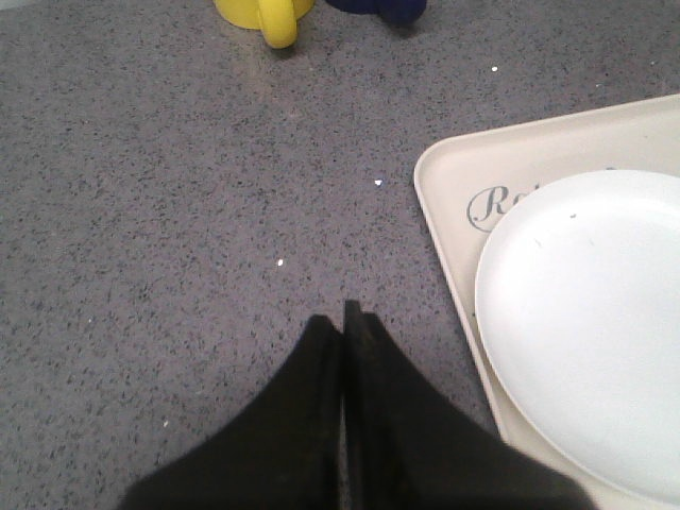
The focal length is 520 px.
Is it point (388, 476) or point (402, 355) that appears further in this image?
point (402, 355)

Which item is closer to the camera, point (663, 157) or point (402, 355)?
point (402, 355)

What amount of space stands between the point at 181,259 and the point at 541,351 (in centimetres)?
21.4

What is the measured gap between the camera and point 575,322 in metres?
0.28

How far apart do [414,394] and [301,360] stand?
0.02 meters

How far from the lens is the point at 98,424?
27.3 centimetres

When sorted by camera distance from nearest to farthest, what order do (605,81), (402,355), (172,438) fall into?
(402,355)
(172,438)
(605,81)

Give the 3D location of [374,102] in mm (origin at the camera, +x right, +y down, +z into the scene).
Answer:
(25, -94, 382)

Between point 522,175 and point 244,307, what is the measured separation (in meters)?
0.19

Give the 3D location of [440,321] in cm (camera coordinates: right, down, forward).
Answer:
(5.6, 5.0, 29.2)

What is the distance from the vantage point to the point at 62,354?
294 mm

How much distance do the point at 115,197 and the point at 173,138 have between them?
5.9 centimetres

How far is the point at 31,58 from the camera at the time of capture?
1.399ft

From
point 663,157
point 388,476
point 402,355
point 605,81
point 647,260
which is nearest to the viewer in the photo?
point 388,476

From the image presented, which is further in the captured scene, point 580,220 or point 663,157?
point 663,157

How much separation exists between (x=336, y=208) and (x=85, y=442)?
0.620 feet

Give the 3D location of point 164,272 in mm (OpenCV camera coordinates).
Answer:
(-107, 25, 318)

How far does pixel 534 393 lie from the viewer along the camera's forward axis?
0.27m

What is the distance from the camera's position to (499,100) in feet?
1.24

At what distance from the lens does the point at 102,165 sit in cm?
36.5

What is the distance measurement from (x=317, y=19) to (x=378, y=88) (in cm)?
9.5

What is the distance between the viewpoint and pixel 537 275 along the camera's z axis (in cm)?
30.0

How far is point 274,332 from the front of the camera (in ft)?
0.96
